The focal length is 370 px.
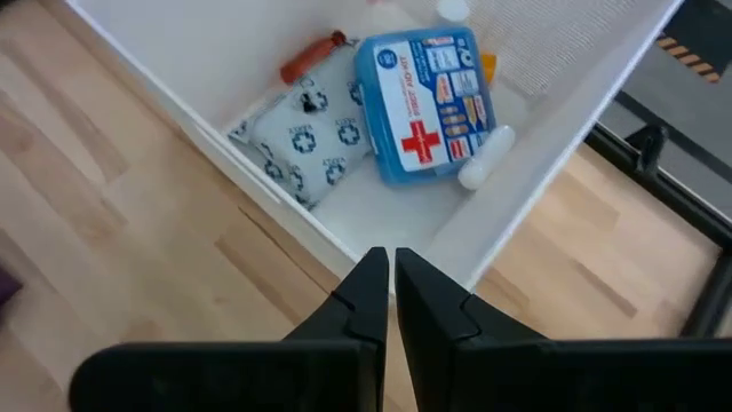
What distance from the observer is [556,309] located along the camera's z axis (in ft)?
1.31

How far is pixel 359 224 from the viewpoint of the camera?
0.40 m

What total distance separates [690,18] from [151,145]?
2395 mm

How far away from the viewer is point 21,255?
37.0cm

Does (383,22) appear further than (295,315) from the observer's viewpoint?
Yes

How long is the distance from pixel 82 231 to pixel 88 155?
3.54 inches

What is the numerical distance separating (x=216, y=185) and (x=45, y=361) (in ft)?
0.73

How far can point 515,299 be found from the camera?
0.40m

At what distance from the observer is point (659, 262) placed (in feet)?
1.40

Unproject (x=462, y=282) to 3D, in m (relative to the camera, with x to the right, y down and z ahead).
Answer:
(0.048, 0.037, 0.181)

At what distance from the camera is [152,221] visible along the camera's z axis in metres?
0.39

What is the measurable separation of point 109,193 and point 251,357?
45.3 cm

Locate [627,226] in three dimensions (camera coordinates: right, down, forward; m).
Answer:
(0.312, 0.022, 0.437)

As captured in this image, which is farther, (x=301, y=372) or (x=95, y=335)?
(x=95, y=335)

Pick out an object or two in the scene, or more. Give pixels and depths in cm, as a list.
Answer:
- white-blue patterned pouch [304, 136]: 38.6 cm
- white vial [484, 157]: 37.9 cm
- blue first-aid pouch [426, 105]: 38.5 cm

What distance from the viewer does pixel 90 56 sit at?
1.499 feet

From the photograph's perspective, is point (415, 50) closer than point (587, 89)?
No

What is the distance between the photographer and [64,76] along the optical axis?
444 mm
